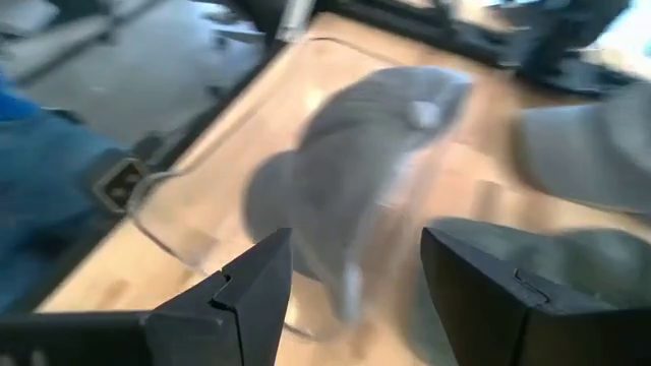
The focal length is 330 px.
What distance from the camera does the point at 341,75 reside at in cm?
46.5

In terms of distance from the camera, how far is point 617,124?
1.205 ft

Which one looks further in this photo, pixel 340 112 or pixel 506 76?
pixel 506 76

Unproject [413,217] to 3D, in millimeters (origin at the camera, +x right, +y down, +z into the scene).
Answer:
(87, 35, 346)

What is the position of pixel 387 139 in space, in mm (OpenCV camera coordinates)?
(30, -23, 175)

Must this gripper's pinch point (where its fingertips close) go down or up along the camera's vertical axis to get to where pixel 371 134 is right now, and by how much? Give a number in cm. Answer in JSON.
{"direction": "up", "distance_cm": 4.5}

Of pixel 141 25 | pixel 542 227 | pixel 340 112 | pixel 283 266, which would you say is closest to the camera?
pixel 283 266

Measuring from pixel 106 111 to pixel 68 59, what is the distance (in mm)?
464

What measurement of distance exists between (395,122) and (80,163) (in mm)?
588

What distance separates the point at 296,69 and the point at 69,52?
183.5 centimetres

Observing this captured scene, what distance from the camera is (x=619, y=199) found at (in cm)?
35.1

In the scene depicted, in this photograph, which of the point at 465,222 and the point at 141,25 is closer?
the point at 465,222

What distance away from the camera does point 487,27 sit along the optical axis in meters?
0.523

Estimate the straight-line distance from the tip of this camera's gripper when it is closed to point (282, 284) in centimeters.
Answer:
3.3

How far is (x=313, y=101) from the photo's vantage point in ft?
1.418

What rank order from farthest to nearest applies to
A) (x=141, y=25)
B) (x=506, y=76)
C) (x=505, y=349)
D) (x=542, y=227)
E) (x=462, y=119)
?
(x=141, y=25) > (x=506, y=76) > (x=462, y=119) > (x=542, y=227) > (x=505, y=349)

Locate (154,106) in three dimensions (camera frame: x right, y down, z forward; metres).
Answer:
(-0.812, -0.355, 1.505)

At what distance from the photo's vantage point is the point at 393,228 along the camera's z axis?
33.6 cm

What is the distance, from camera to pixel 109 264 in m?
0.292

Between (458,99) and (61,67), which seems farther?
(61,67)

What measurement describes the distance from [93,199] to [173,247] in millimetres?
79

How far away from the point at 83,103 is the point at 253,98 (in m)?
1.490

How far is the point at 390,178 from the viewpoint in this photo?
0.546 ft

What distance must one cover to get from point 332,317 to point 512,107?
0.378 metres

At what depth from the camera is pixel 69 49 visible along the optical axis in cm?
167.7

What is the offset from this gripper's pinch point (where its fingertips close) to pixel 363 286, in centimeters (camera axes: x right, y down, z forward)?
(1.9, 7.5, 19.1)

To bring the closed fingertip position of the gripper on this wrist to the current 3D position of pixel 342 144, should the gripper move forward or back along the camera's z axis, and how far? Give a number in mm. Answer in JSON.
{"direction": "forward", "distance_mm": 77}
